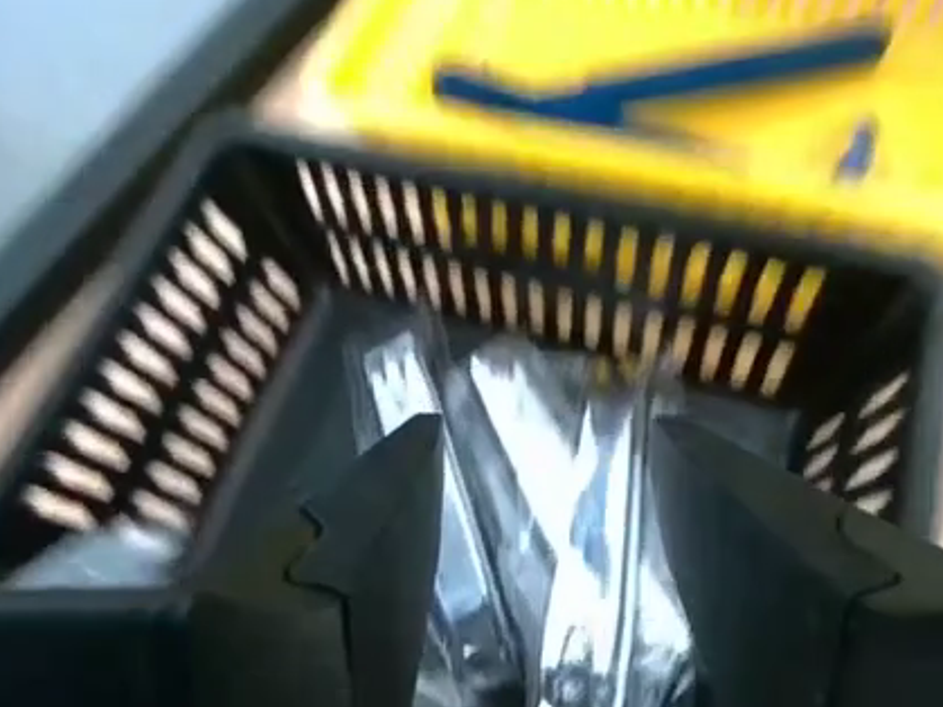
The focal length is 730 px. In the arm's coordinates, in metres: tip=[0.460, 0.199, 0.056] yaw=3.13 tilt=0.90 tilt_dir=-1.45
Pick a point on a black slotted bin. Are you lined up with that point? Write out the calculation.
Black slotted bin: pixel (593, 284)
Going straight down, the gripper lands at: (574, 536)
Error right in the picture: about 0.008 m
Error up in the picture: about 0.048 m
Picture right, in the arm's axes = (cos(yaw), sin(yaw)) = (cos(3.13), sin(3.13)) = (-1.000, 0.012)
Picture up, in the arm's axes = (-sin(yaw), cos(yaw)) = (-0.012, -1.000)
Move = error right * picture right + error up * picture up = 0.008 * (-1.000, 0.012) + 0.048 * (-0.012, -1.000) = (-0.009, -0.048) m
Goal = tip + move = (0.460, 0.199) + (-0.009, -0.048) = (0.451, 0.151) m
Length of the move = sqrt((-0.009)^2 + (-0.048)^2) = 0.049 m
Lined up (within 0.02 m)? 0.049 >= 0.02, so no
